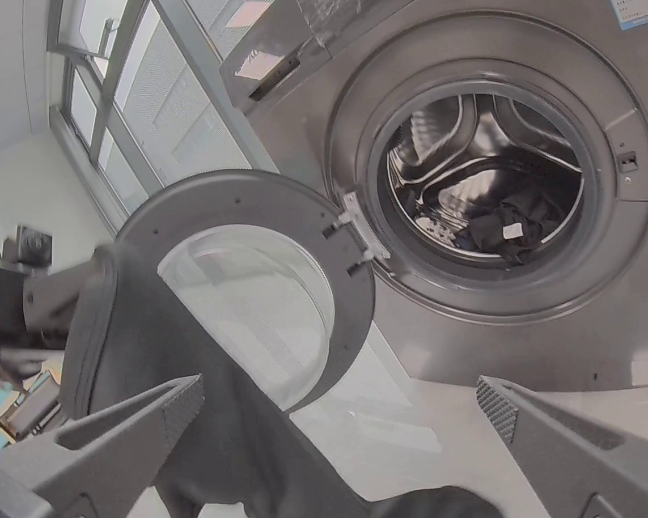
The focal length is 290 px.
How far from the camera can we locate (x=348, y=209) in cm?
48.2

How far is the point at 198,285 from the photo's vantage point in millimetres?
409

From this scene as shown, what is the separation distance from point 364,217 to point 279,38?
30.3 centimetres

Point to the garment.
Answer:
(242, 444)

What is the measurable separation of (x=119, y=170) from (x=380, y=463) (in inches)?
138.74

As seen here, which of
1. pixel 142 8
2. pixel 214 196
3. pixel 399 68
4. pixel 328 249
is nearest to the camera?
pixel 399 68

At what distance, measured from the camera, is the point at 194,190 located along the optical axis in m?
0.392

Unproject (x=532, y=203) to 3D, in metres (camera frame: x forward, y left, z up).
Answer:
(0.420, -0.347, 0.087)

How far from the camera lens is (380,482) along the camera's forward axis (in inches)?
21.42

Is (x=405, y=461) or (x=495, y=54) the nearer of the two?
(x=495, y=54)

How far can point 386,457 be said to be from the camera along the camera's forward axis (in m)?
0.591

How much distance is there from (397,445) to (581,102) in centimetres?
70.9

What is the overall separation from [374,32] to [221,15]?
141.2cm

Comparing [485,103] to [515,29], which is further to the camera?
[485,103]

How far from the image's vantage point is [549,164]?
492 mm

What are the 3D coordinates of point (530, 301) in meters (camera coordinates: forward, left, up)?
(0.400, -0.321, -0.073)

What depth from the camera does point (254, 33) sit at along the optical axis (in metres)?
0.355

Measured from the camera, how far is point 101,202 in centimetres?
309.5
